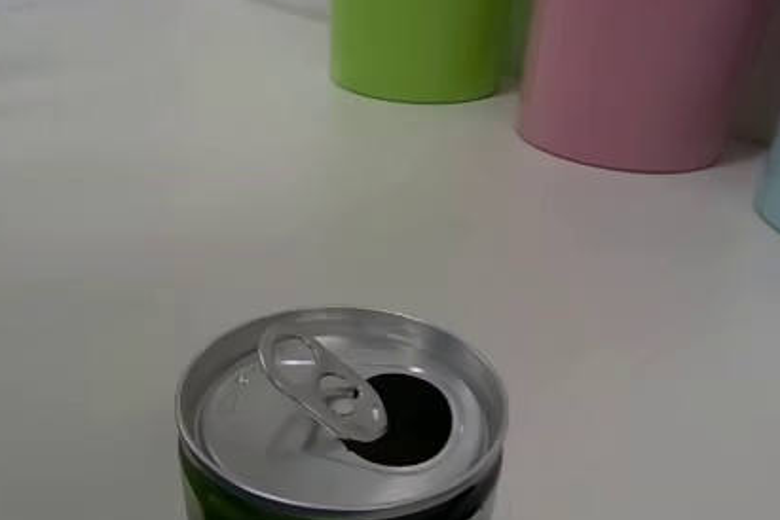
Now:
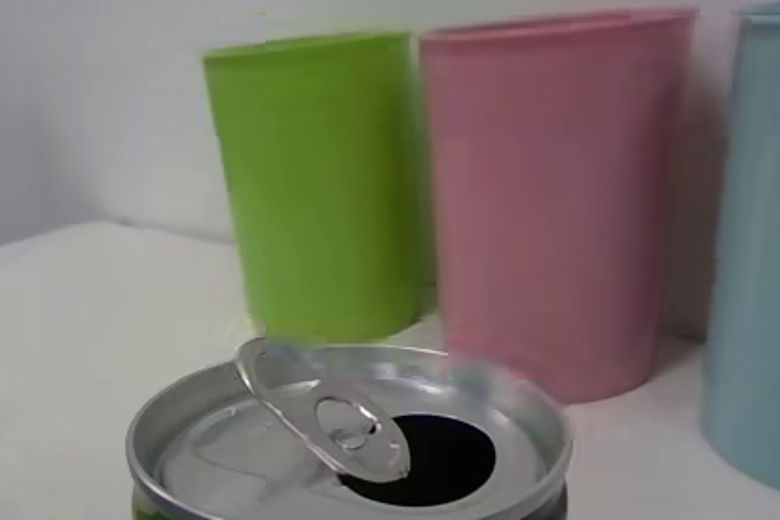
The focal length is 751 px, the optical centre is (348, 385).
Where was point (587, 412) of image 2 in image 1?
[650, 180]
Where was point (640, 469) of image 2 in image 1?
[695, 222]
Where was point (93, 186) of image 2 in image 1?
out of view
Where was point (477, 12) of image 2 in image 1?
out of view
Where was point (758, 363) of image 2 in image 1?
out of view
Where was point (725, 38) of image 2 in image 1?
out of view
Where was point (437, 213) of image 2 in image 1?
out of view
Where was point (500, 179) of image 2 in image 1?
out of view
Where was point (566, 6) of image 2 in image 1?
out of view
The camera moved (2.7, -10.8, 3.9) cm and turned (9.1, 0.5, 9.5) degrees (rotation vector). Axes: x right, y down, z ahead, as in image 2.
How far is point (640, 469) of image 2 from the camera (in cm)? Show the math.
In image 1: (695, 222)
Lens distortion: small
With the camera's turn undone = (695, 222) rotated by (-9.1, -0.5, -9.5) degrees = (657, 291)
Parallax in y = 291 - 469 = -178 px
Pixels from centre = 291 - 385 = -94 px
Depth = (focal length · move down - pixels from centre · move ahead) / parallax = (751 · (-10.8) - (-94) · 3.9) / (-178) = (-8110.8 - (-366.6)) / (-178) = -7744.2 / (-178) = 43.5 cm
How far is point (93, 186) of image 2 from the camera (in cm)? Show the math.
In image 1: out of view, so can't triangulate
Depth by eye ≈ 99.7 cm
